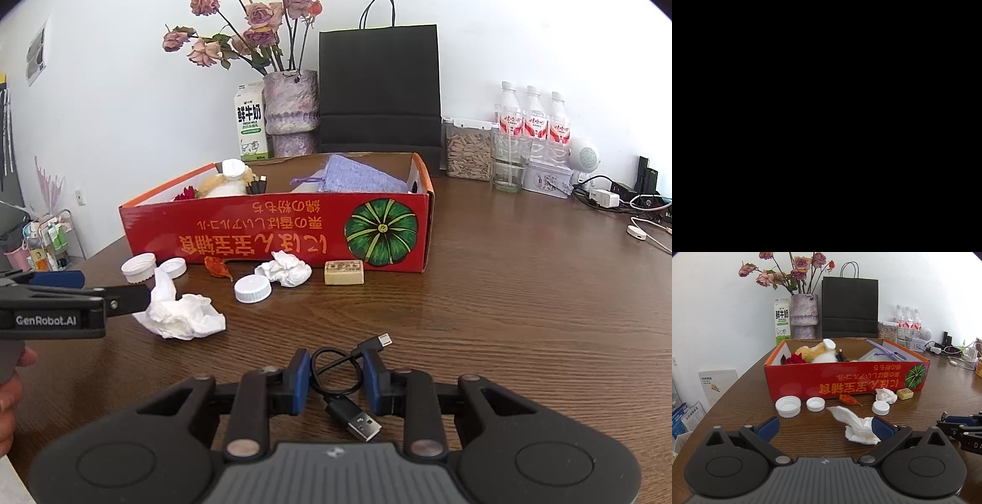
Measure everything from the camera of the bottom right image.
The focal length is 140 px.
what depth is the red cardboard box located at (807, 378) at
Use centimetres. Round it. approx. 23 cm
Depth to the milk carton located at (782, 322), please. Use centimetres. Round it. approx. 61 cm
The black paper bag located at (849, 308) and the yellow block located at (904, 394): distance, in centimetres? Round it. approx. 48 cm
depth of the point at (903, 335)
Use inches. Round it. approx. 24 in
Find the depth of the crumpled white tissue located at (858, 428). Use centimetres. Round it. approx. 16 cm
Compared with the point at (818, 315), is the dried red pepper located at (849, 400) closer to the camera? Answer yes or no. yes
